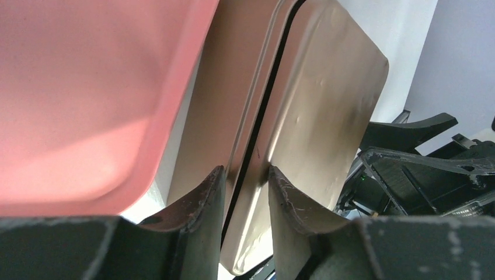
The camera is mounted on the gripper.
Q1. Looking down from my wrist, is the pink tray @ (98,56) off to my left?
[a] No
[b] Yes
A1. [b]

Q2. Give me the range from the camera to the pink tray @ (98,56).
[a] 0.245 meters
[b] 0.124 meters
A2. [b]

